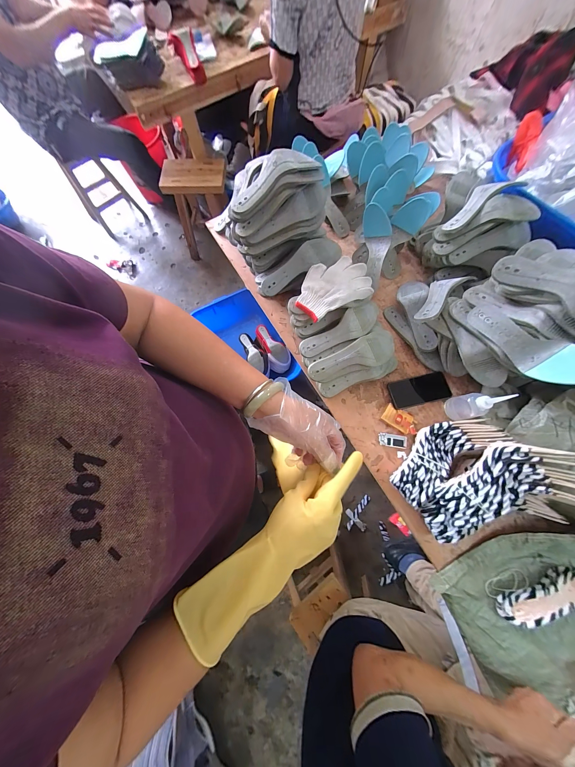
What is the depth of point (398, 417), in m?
0.66
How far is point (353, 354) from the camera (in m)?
0.61
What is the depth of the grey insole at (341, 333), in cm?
67.0
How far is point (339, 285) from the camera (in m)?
0.63
